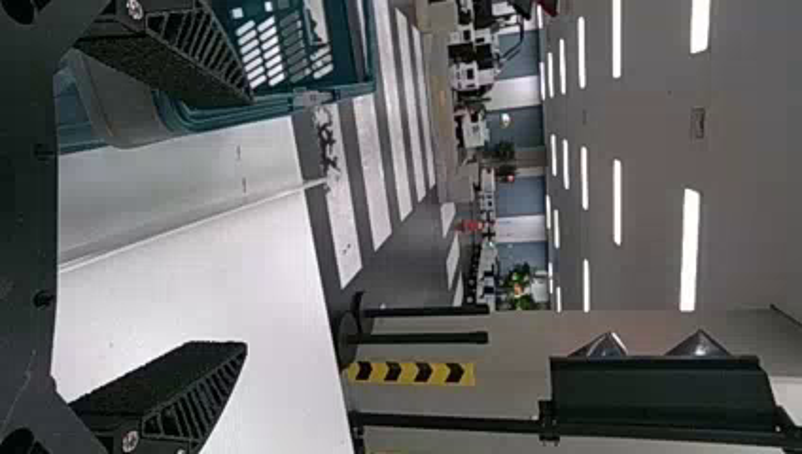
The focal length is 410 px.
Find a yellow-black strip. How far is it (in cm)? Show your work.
Position in the image: (424, 373)
Edge pixels: (347, 373), (473, 373)
Apparent size = 473 - 347 = 126 px
True size ≈ 78.3 cm
Distance = focal length * true size / apparent size = 410 * 78.3 / 126 = 254.8 cm
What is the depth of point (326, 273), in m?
2.400
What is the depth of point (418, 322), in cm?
315.0
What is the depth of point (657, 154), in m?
4.384
